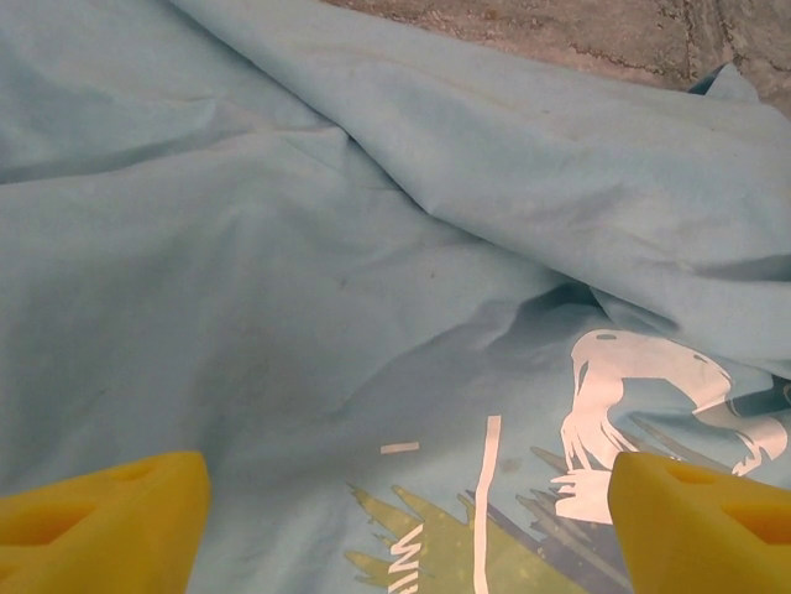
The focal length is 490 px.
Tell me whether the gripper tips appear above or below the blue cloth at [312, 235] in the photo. below
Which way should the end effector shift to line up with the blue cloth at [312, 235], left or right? left
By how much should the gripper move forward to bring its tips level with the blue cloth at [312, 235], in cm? 11.2
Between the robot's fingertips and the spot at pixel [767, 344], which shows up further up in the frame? the spot at pixel [767, 344]
